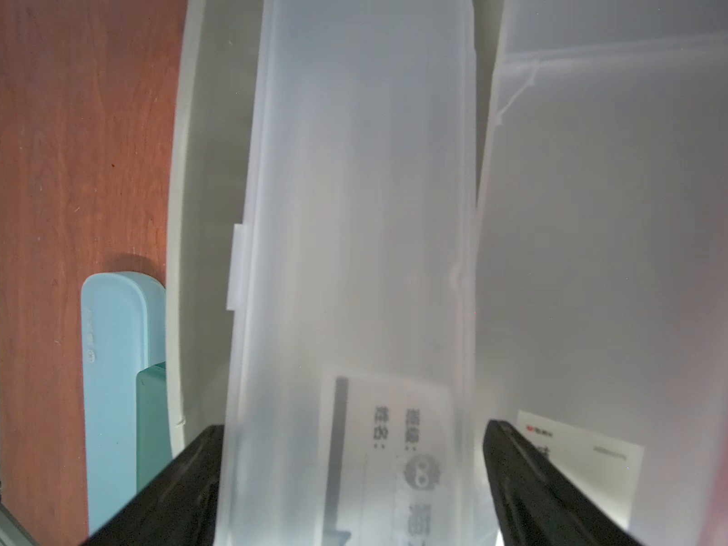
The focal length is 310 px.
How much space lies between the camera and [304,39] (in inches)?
3.96

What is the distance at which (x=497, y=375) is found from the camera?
0.410ft

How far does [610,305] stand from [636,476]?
0.058 metres

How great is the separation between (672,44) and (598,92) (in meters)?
0.019

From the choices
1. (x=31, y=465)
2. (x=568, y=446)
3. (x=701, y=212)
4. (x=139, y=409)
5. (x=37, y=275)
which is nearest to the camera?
(x=701, y=212)

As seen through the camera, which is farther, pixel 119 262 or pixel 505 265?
pixel 119 262

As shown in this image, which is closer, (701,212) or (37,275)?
(701,212)

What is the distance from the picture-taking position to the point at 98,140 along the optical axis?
216 millimetres

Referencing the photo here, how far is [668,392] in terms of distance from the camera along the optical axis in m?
0.104

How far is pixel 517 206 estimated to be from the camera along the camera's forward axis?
0.379 feet

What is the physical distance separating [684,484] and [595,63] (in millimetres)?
136

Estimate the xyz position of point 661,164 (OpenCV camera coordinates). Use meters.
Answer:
(0.095, -0.032, 0.097)

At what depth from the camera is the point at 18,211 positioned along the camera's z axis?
26.4cm

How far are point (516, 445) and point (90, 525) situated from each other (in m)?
0.313

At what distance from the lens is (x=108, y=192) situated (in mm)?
216

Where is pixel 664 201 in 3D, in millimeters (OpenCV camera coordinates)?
(96, -21, 98)

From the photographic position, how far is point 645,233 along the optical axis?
0.332 feet

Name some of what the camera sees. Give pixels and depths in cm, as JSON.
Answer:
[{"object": "frosted white pencil case", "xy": [352, 189], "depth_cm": 9.7}]
